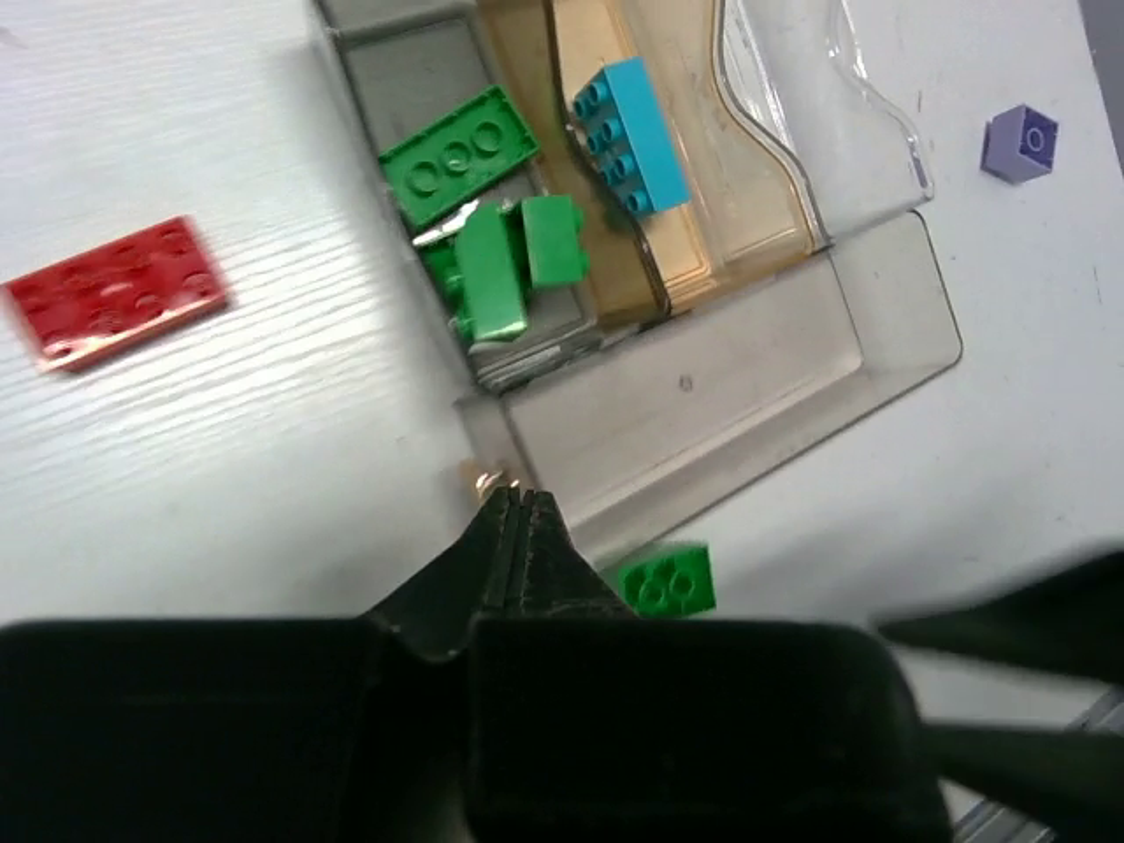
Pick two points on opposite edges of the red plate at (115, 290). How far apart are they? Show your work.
Physical size ≈ 3.5 cm
Opposite edges: (94, 248), (136, 345)
Size in pixels = √((136 - 94)² + (345 - 248)²) = 106 px
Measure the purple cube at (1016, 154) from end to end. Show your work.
Physical size ≈ 4.4 cm
Opposite edges: (1012, 183), (1025, 105)
Size in pixels = √((1025 - 1012)² + (183 - 105)²) = 79 px
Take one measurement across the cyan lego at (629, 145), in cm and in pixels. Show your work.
Physical size ≈ 6.3 cm
Opposite edges: (602, 69), (654, 212)
Size in pixels = √((654 - 602)² + (212 - 69)²) = 152 px
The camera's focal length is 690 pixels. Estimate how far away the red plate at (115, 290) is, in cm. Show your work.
Distance from the camera = focal length × physical size / size in pixels = 690 × 3.5 / 106 = 22.8 cm
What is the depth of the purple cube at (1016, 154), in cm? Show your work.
Distance from the camera = focal length × physical size / size in pixels = 690 × 4.4 / 79 = 38.4 cm
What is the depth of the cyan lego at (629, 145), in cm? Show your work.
Distance from the camera = focal length × physical size / size in pixels = 690 × 6.3 / 152 = 28.6 cm
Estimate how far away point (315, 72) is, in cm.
27.8
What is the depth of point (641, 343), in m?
0.332
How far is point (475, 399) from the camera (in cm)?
30.1
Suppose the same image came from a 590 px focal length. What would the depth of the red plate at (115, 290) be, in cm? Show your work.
Distance from the camera = focal length × physical size / size in pixels = 590 × 3.5 / 106 = 19.5 cm
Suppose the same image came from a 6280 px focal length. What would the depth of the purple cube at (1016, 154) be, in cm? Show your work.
Distance from the camera = focal length × physical size / size in pixels = 6280 × 4.4 / 79 = 349.8 cm
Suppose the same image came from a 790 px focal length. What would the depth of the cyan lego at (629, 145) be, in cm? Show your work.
Distance from the camera = focal length × physical size / size in pixels = 790 × 6.3 / 152 = 32.7 cm
